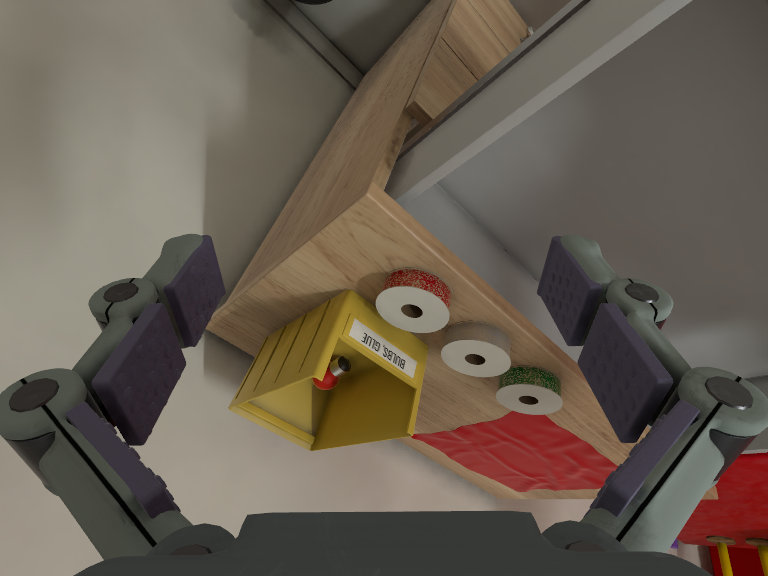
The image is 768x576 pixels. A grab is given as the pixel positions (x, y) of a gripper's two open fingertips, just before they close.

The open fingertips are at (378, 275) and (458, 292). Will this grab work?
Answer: Yes

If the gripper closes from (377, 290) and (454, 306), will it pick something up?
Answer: Yes

